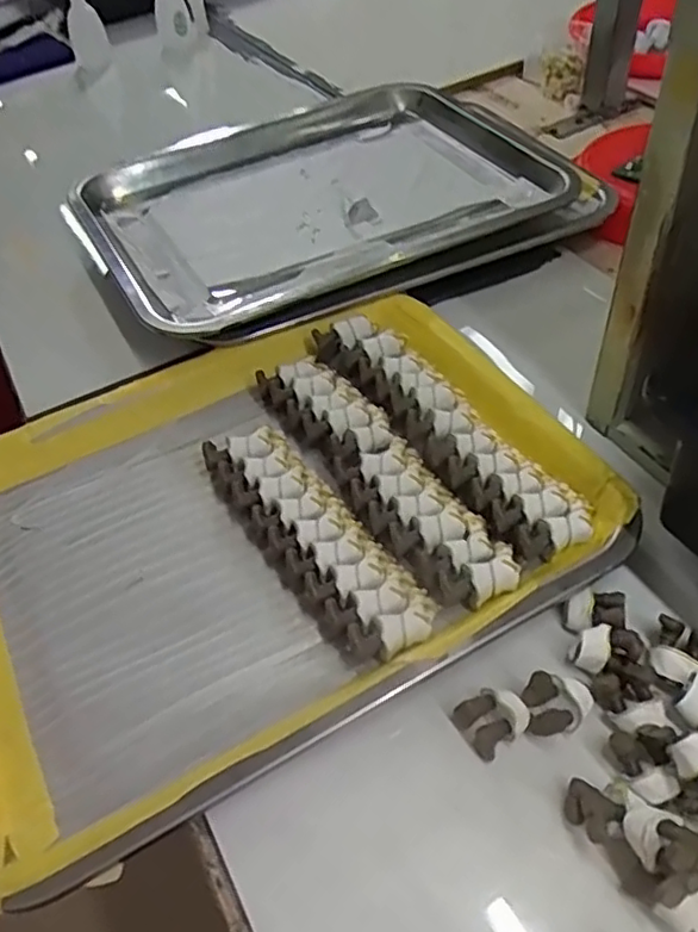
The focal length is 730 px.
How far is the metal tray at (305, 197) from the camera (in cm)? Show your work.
Opposite edges: (103, 276), (538, 139)
Physical size ~ 37.4 cm
Apparent size = sqrt((538 - 103)**2 + (276 - 139)**2) = 456 px
Depth = focal length * physical size / apparent size = 730 * 37.4 / 456 = 59.9 cm
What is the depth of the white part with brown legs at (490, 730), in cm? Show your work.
Opposite edges: (465, 739), (519, 697)
Physical size ~ 3.0 cm
Apparent size = sqrt((519 - 465)**2 + (739 - 697)**2) = 68 px
Depth = focal length * physical size / apparent size = 730 * 3.0 / 68 = 32.2 cm
